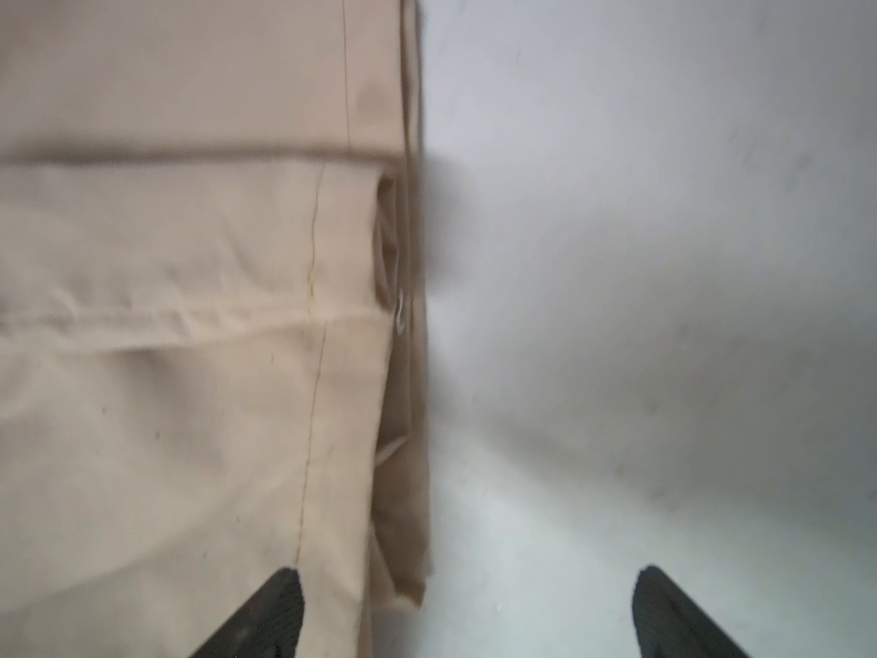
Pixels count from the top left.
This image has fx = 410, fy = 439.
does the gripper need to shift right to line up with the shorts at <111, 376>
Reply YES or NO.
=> NO
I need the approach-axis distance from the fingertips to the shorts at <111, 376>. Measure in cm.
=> About 7.7 cm
